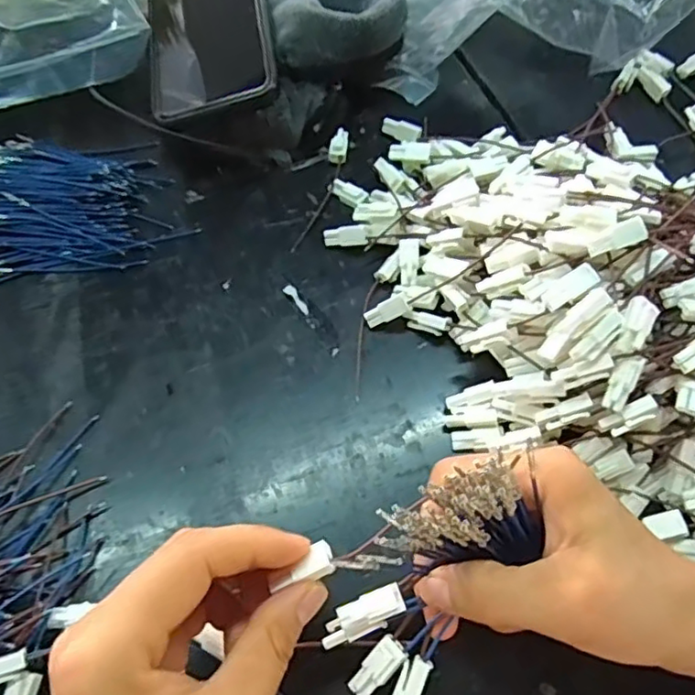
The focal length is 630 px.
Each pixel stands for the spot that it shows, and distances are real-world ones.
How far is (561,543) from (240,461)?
15.5cm

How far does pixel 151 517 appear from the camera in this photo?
293 mm

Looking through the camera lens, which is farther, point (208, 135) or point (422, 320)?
point (208, 135)

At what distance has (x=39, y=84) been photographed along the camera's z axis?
0.381 m

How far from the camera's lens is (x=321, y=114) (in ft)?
1.291

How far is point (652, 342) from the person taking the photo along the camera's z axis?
27.8 cm

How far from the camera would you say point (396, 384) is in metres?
0.320

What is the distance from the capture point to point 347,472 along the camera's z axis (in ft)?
0.987

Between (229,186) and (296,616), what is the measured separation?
26.5cm

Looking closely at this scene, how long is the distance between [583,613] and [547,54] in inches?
14.23

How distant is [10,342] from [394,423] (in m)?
0.213

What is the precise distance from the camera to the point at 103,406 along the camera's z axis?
12.67 inches

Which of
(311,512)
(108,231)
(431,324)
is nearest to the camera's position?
(311,512)

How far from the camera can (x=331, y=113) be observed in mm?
396

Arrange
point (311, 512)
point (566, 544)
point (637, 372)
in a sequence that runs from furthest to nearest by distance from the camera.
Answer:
point (311, 512) > point (637, 372) > point (566, 544)

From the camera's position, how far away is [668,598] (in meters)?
0.212

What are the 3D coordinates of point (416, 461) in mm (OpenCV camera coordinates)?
(33, 55, 302)

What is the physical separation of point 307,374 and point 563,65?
279 millimetres

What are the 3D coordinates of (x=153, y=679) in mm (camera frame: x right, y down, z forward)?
(-57, 97, 182)

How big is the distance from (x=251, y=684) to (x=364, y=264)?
22.5 centimetres

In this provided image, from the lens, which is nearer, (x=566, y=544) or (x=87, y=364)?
(x=566, y=544)

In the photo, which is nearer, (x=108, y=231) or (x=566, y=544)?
(x=566, y=544)

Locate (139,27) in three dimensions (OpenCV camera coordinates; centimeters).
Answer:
(-12.9, -19.8, 38.9)
